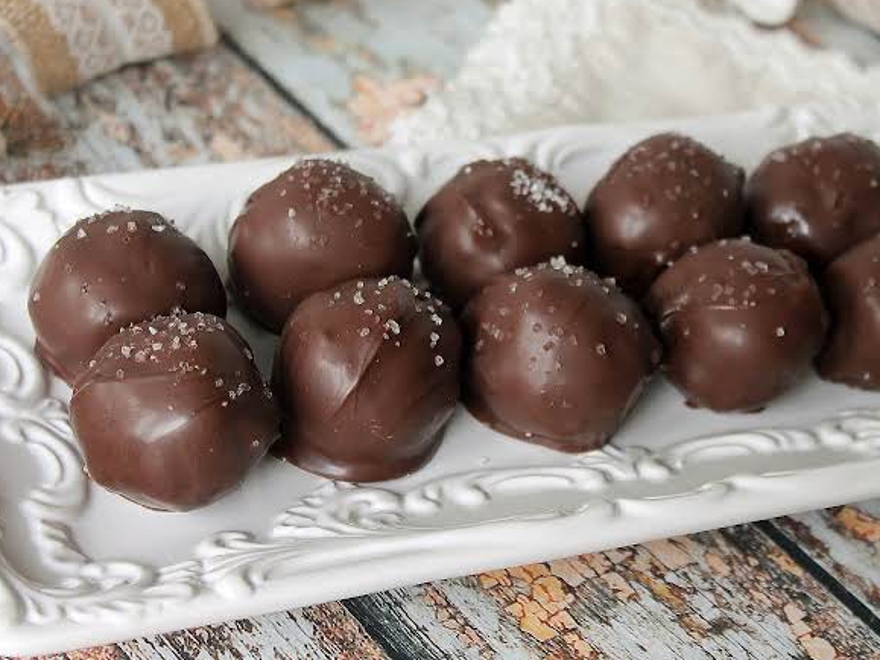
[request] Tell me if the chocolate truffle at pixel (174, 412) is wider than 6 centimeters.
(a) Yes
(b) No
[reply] b
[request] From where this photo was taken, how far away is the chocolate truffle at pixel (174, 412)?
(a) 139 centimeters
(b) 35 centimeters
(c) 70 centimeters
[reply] b
